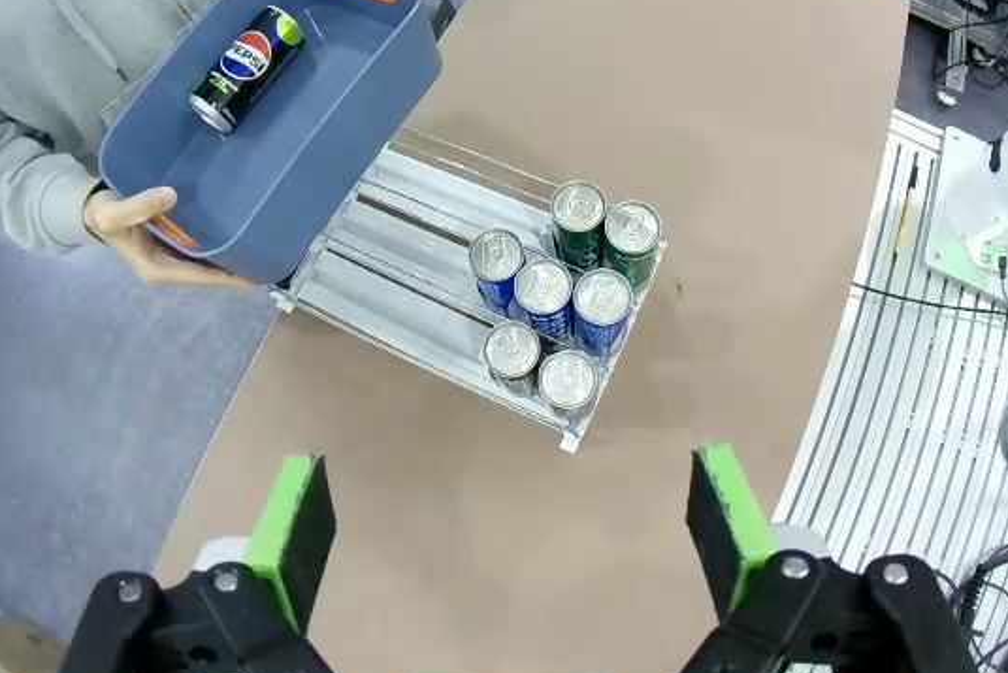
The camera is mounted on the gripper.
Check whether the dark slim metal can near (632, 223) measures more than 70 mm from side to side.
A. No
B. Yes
A. No
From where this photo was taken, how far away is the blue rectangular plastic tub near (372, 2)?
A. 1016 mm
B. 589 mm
B. 589 mm
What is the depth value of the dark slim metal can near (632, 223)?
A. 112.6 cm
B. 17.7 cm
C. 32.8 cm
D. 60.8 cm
D. 60.8 cm
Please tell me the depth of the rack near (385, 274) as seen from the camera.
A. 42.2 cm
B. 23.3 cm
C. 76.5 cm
C. 76.5 cm
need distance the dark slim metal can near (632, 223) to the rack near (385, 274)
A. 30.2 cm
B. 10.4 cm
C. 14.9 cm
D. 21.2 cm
A. 30.2 cm
